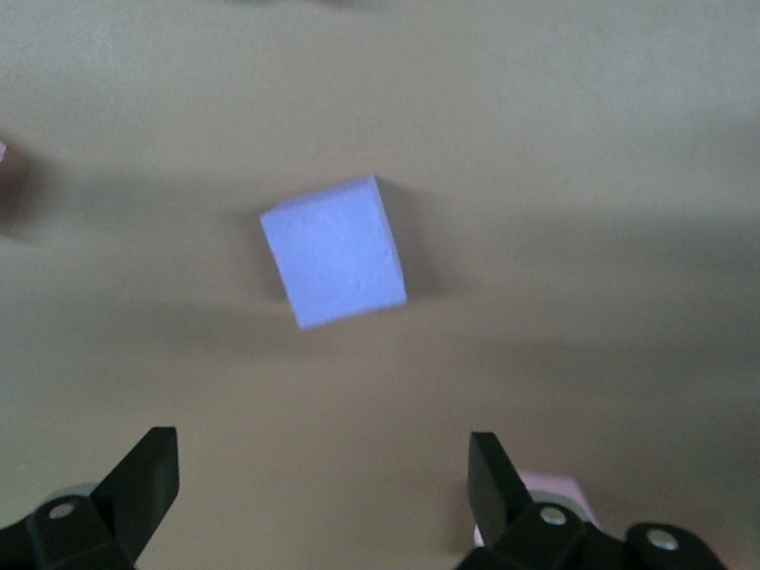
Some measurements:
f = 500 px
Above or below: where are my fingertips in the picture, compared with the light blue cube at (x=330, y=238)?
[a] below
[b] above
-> a
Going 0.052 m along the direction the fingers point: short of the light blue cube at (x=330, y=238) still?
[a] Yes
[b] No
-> a
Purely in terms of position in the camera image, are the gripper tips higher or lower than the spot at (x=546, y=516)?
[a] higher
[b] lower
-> a
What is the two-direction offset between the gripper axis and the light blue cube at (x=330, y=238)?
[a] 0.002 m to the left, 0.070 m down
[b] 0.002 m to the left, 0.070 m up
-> b
